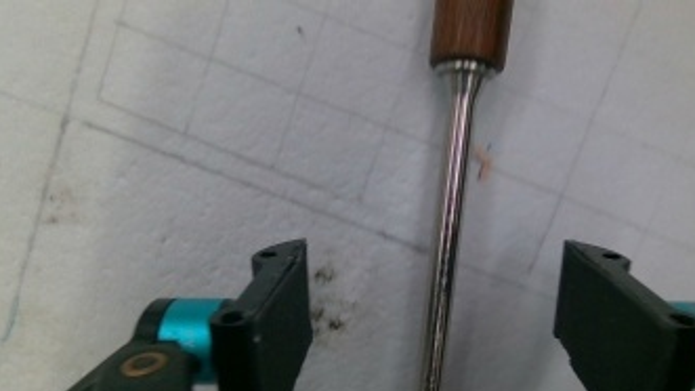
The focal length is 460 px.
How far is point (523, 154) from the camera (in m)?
0.114
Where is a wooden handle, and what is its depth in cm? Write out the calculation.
Location: (473, 22)
Edge pixels: (432, 30), (508, 35)
Size in pixels = sqrt((508 - 432)^2 + (35 - 30)^2) = 76 px
Real size ≈ 1.6 cm
Distance from the camera = focal length * real size / size in pixels = 460 * 1.6 / 76 = 9.7 cm
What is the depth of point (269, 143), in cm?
11.5
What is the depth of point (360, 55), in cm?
11.1
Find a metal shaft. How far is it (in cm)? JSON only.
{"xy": [467, 72], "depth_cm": 9.8}
